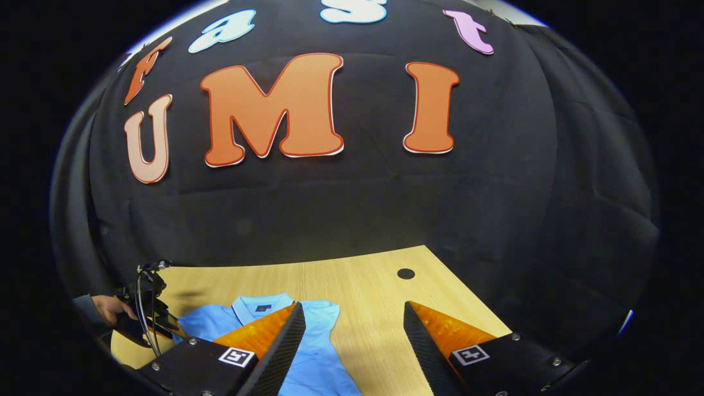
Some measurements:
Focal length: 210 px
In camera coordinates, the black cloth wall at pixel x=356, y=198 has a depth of 55.6 cm.
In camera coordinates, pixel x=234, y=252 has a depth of 55.5 cm.
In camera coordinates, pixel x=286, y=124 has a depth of 44.9 cm.
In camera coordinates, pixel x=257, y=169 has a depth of 48.0 cm.
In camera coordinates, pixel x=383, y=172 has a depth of 53.7 cm.
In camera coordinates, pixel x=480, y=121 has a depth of 50.0 cm.
